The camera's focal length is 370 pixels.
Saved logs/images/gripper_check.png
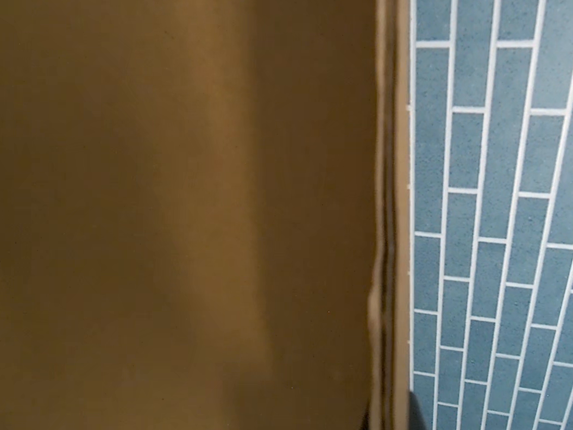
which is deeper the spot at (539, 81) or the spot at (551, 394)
the spot at (551, 394)

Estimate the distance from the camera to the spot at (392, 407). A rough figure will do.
61 mm

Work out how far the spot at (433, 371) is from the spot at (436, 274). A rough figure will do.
183 mm

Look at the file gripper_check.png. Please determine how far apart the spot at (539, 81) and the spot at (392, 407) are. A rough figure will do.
384 mm

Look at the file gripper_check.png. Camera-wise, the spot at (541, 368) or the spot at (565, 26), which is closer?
the spot at (565, 26)

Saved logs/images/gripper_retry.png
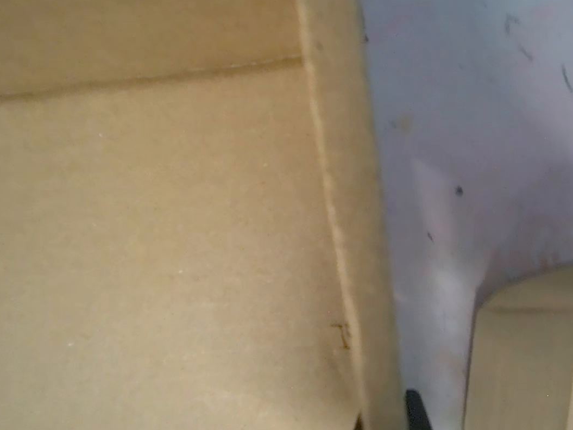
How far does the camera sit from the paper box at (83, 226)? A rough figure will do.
131 mm

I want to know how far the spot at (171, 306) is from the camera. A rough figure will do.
131 mm

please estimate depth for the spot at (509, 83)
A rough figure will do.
123 mm

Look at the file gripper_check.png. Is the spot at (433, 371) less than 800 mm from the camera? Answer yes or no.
yes

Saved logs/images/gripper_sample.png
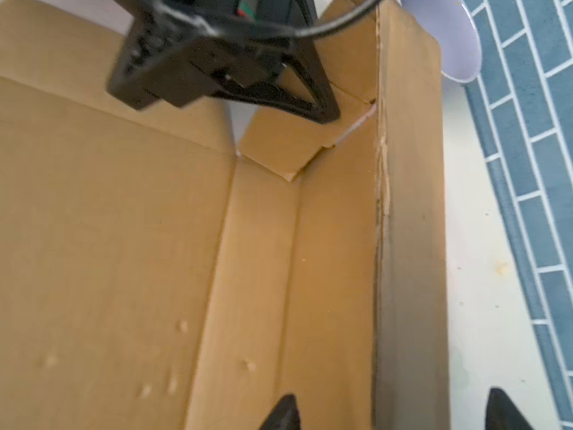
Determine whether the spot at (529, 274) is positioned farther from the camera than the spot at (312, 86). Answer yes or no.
yes

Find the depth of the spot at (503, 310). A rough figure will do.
386 mm

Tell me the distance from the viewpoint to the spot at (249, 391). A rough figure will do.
248 mm

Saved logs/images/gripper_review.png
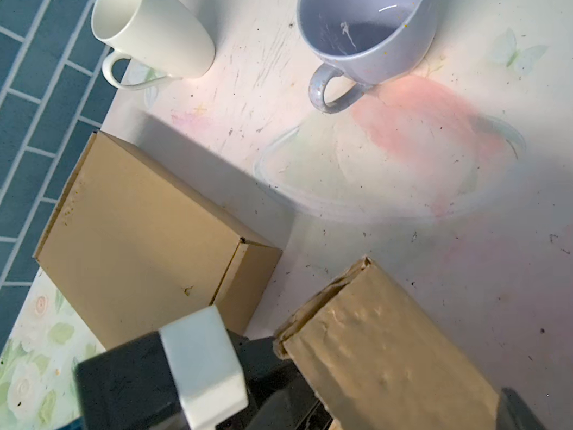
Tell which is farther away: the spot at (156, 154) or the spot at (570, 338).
the spot at (156, 154)

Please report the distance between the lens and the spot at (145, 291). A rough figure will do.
405 mm

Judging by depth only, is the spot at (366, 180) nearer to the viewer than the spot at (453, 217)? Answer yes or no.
no

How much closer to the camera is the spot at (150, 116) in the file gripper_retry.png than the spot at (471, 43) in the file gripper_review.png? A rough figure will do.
172 mm

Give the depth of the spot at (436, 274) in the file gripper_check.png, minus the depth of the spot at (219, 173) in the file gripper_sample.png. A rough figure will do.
197 mm

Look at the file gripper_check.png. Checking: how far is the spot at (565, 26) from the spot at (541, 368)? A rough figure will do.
439 mm

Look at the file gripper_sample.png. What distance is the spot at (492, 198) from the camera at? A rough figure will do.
422 mm

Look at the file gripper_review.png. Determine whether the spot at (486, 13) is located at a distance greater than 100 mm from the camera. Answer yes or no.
yes

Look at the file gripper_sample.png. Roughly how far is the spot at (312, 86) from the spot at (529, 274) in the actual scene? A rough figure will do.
413 mm

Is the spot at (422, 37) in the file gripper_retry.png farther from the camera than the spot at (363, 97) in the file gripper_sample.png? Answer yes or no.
no

